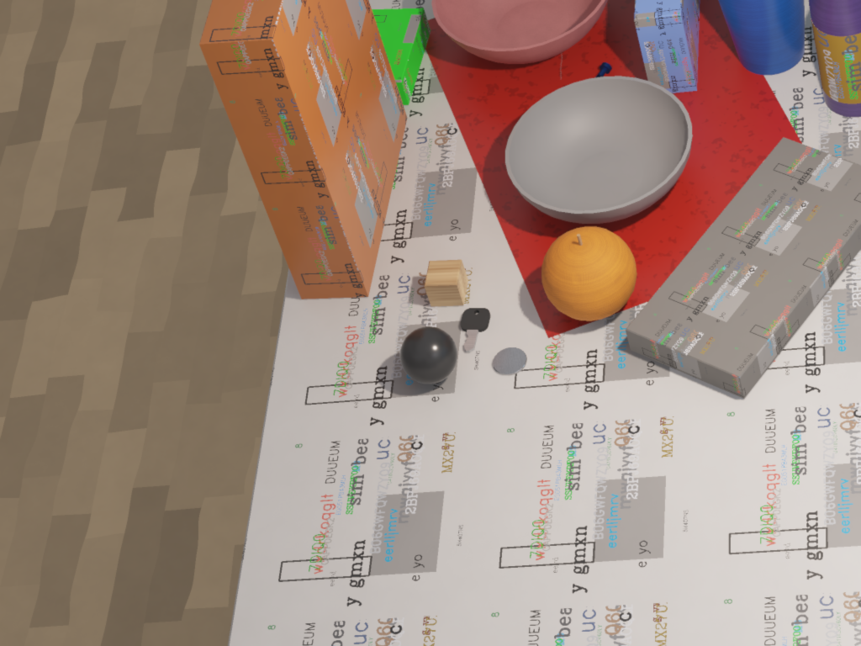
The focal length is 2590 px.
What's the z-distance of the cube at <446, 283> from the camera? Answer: I'd estimate 1.96 metres.
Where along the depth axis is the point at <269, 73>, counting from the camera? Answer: Approximately 1.82 metres.
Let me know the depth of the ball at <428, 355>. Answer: It's roughly 1.90 metres from the lens.
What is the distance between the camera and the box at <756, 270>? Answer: Somewhere near 1.89 metres.
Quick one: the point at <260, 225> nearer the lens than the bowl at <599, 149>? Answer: No.
